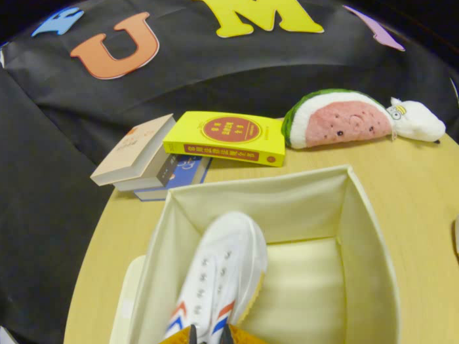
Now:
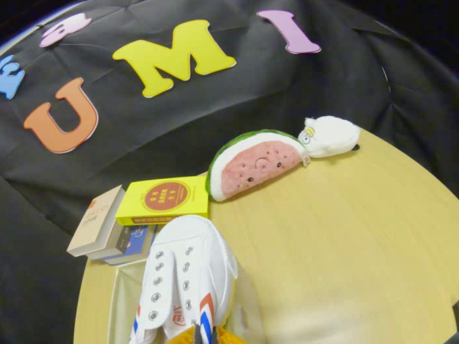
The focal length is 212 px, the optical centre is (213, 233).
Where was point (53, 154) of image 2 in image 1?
[97, 81]
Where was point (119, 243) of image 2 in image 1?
[161, 173]
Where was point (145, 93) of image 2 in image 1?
[220, 32]
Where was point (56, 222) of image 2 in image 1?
[84, 151]
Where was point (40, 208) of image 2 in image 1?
[68, 135]
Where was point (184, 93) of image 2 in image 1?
[264, 41]
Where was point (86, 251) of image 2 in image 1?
[115, 179]
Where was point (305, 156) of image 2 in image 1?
[394, 131]
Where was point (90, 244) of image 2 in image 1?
[123, 169]
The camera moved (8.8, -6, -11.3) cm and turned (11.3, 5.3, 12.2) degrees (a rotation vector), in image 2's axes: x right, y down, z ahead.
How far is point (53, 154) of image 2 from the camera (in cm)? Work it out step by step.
Match in image 1: (97, 81)
Lens distortion: too large to triangulate
Depth by eye ≈ 62.9 cm
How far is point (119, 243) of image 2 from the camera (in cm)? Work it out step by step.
Match in image 1: (161, 173)
Lens distortion: too large to triangulate
Depth by eye ≈ 55.1 cm
